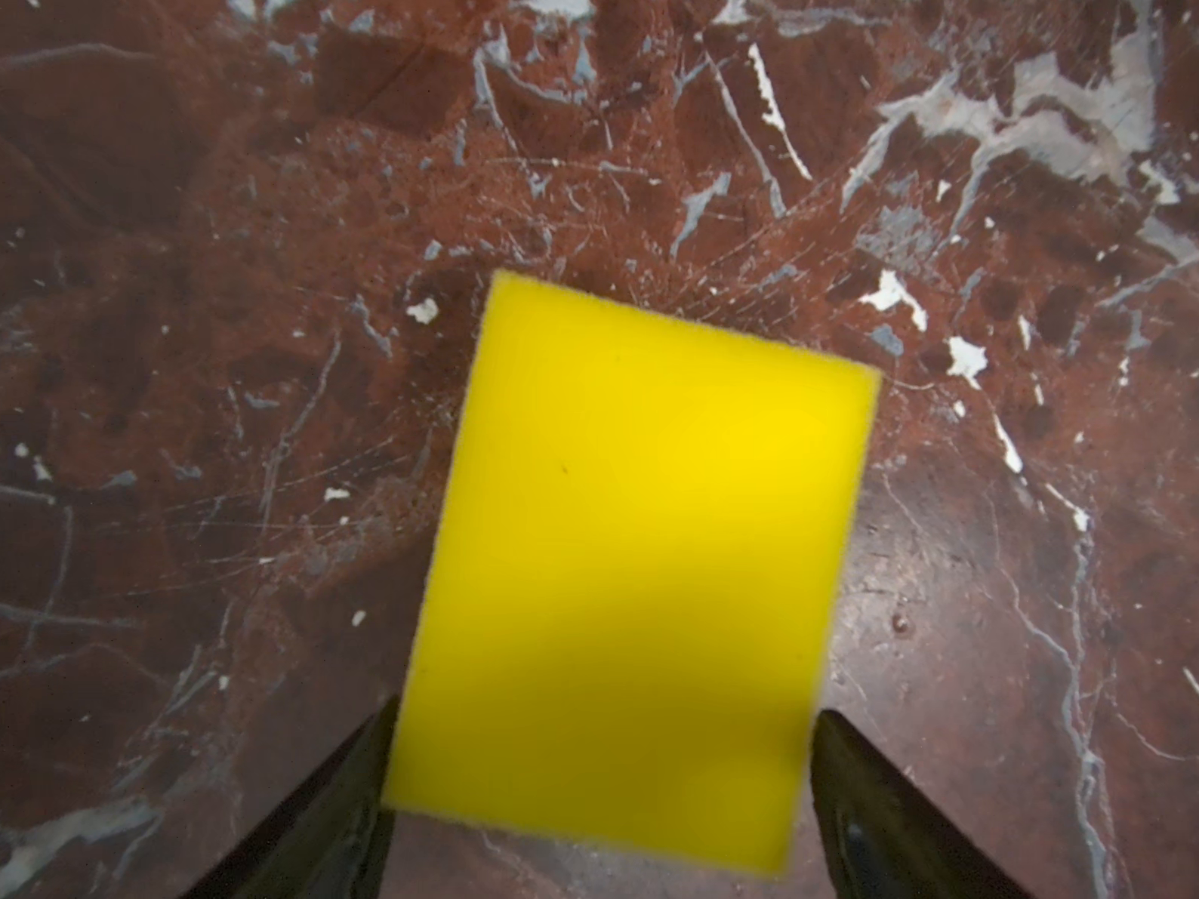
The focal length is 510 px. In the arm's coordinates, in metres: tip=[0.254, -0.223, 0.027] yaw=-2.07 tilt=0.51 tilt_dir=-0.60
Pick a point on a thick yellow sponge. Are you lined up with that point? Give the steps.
Thick yellow sponge: at (631, 565)
Where the gripper would land: (602, 744)
Error right in the image ≈ 0.005 m
Error up in the image ≈ 0.032 m
Image right, in the arm's axes = (cos(yaw), sin(yaw)) = (cos(-2.07), sin(-2.07)) = (-0.479, -0.878)
Image up, in the arm's axes = (-sin(yaw), cos(yaw)) = (0.878, -0.479)
Move = error right * image right + error up * image up = 0.005 * (-0.479, -0.878) + 0.032 * (0.878, -0.479) = (0.026, -0.020) m
Goal = tip + move = (0.254, -0.223) + (0.026, -0.020) = (0.280, -0.243) m
Length of the move = sqrt(0.026^2 + (-0.020)^2) = 0.033 m
Lined up (within 0.02 m)? 0.033 >= 0.02, so no
